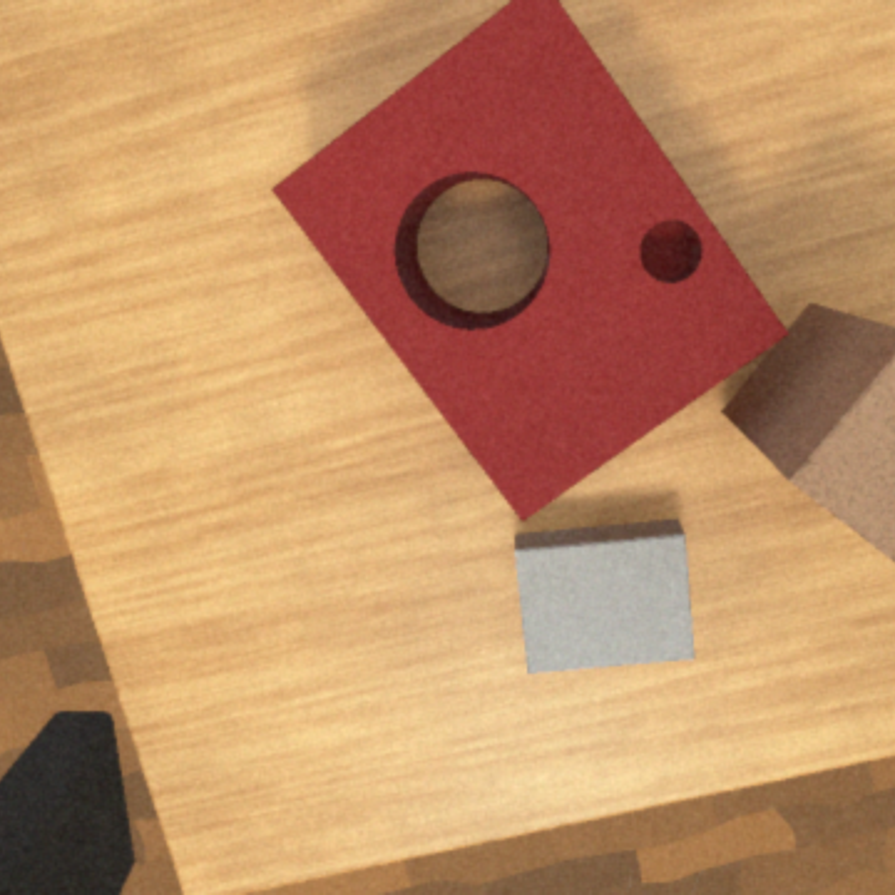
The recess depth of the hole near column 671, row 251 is 22 millimetres.
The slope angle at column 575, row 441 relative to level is 0°.
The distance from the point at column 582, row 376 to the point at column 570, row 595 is 97 millimetres.
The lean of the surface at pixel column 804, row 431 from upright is 0°.
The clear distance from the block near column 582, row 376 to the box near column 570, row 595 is 22 millimetres.
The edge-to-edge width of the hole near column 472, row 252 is 46 millimetres.
